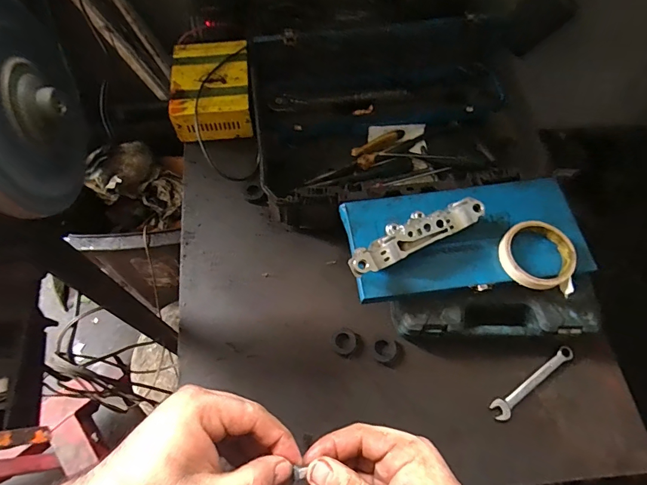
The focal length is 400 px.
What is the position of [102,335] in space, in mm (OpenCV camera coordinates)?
(-820, 347, 1450)

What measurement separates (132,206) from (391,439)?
1.117 metres

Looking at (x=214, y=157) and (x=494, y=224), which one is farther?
(x=214, y=157)

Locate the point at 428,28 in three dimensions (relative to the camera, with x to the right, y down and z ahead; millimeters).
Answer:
(194, -397, 758)

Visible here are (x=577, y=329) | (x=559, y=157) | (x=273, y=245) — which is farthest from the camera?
(x=559, y=157)

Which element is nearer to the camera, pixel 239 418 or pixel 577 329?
pixel 239 418

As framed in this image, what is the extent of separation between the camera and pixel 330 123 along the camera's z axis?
0.736 meters

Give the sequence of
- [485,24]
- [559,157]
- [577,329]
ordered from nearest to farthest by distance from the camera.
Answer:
1. [577,329]
2. [485,24]
3. [559,157]

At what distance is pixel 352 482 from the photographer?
24.7cm

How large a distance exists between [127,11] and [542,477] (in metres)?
1.221

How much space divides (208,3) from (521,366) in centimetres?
87.9

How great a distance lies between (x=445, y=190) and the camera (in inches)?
23.95

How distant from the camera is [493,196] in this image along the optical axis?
607mm

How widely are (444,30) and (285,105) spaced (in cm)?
32.9

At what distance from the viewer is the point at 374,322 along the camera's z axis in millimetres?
639

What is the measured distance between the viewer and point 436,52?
769 mm

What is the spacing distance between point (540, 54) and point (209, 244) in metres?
1.044

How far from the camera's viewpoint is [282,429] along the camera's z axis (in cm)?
26.4

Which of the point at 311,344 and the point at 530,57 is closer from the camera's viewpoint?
the point at 311,344

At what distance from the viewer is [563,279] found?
0.531 m

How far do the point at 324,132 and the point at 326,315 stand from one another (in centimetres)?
33.3

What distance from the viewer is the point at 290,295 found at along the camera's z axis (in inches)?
25.34

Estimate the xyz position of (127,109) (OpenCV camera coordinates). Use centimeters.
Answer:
(-54.5, -37.1, 109.1)
